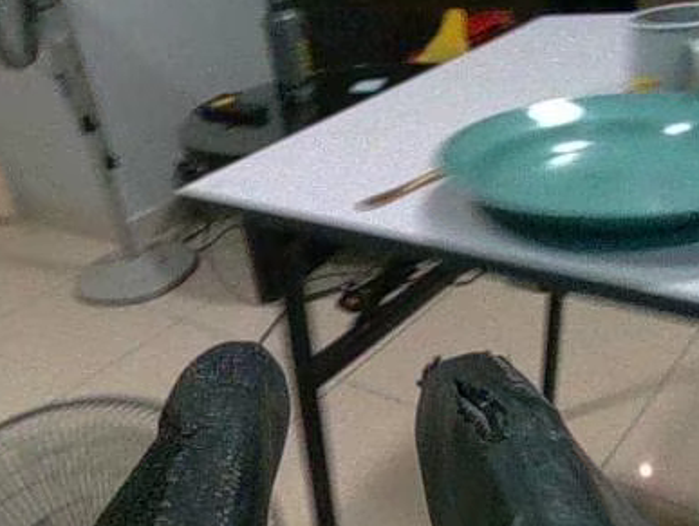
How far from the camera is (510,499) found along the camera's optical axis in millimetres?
66

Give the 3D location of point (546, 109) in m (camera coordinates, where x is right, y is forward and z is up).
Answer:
(0.148, 0.583, 0.115)

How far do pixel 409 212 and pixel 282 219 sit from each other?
0.351ft

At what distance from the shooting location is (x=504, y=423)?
0.075 metres

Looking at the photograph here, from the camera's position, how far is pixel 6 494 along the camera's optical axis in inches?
27.77

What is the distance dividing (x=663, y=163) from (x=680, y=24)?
122 mm

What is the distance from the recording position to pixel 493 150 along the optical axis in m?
0.554

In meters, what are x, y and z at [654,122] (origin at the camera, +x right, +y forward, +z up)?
(0.220, 0.563, 0.101)

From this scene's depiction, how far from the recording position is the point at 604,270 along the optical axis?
0.424 m

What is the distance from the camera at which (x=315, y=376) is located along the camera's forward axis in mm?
756

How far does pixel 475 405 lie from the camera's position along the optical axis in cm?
8.0

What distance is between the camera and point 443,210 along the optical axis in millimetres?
526

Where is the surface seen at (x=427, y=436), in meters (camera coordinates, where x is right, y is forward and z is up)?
(0.009, 0.088, -0.021)

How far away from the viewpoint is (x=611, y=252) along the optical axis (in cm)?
43.9

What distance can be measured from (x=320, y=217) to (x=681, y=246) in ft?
0.793
